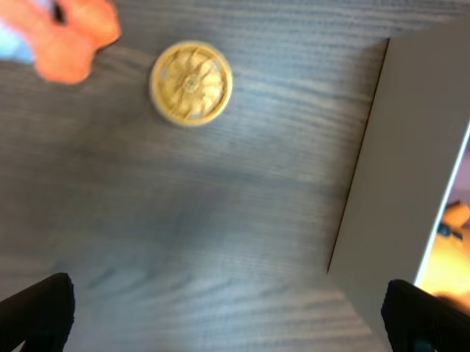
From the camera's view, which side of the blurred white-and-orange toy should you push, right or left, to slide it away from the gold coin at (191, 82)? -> Right.
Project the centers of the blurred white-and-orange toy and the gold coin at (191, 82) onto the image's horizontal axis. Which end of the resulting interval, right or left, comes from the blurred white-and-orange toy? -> Left.
